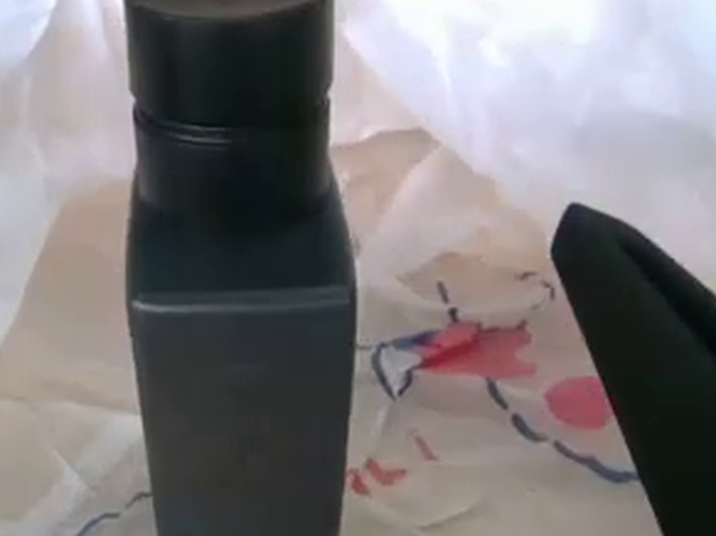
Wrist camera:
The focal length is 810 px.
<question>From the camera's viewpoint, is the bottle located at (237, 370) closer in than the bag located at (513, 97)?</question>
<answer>Yes</answer>
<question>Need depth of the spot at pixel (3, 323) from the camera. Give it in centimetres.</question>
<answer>The spot at pixel (3, 323) sits about 22.5 cm away.</answer>
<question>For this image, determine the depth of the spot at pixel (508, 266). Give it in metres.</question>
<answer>0.275 m, roughly.</answer>
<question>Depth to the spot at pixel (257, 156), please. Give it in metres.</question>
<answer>0.116 m or so.</answer>
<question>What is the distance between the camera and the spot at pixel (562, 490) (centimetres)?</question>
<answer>That's 21.6 cm.</answer>
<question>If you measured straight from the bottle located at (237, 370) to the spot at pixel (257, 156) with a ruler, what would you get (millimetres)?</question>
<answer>About 31 mm apart.</answer>
